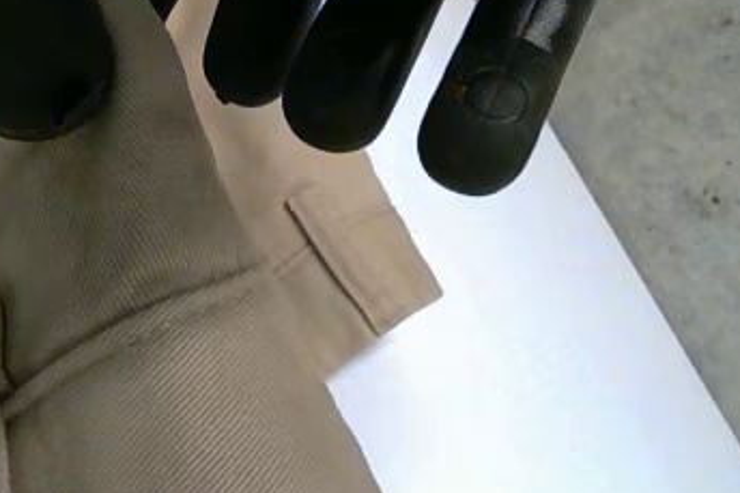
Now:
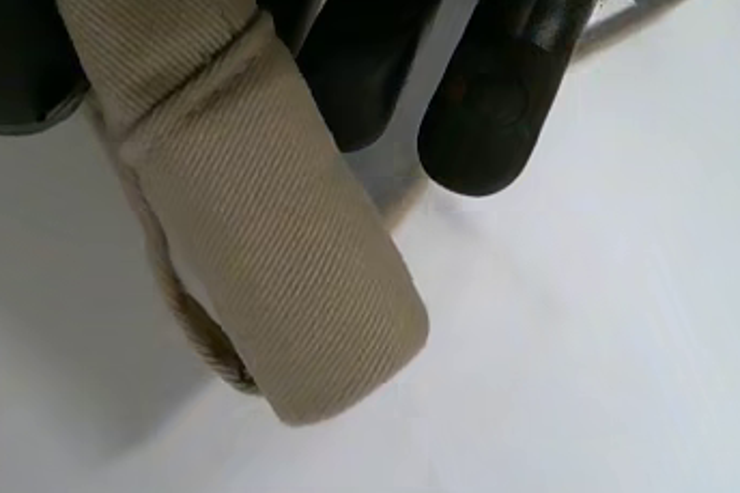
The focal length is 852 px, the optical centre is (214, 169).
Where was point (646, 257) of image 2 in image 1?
[438, 479]
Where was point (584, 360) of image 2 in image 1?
out of view
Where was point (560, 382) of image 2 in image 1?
out of view
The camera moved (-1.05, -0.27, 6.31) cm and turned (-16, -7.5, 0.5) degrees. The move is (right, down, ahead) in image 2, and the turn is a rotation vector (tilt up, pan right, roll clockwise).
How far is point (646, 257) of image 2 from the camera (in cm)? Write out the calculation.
In image 1: (438, 479)
Lens distortion: small
Corrected for the turn = (438, 479) rotated by (16, 7.5, -0.5) degrees = (547, 233)
Parallax in x = 547 - 646 = -99 px
Pixels from centre = 547 - 214 = 333 px
Depth = (focal length * move right - pixels from centre * move ahead) / parallax = (852 * (-1.05) - 333 * 6.31) / (-99) = (-894.6 - 2101.23) / (-99) = -2995.83 / (-99) = 30.3 cm
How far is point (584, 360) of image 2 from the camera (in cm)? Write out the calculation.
In image 1: out of view, so can't triangulate
Depth: about 25.7 cm
